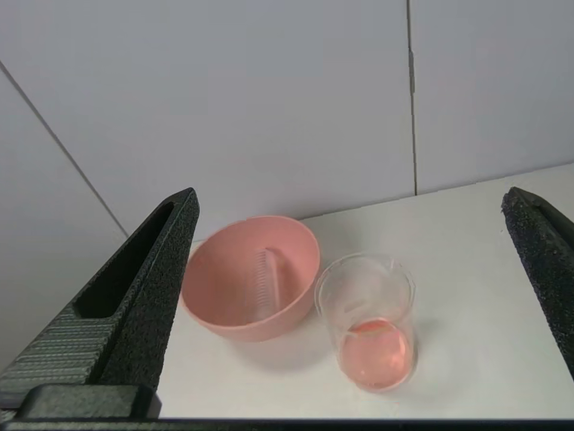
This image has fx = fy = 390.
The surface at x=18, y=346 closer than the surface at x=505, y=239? no
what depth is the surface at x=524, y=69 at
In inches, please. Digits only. 16.3
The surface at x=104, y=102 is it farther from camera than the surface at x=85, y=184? no
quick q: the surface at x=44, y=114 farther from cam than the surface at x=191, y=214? yes
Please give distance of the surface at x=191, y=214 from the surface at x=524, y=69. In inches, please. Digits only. 17.8
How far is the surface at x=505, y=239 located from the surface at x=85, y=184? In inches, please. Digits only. 20.1
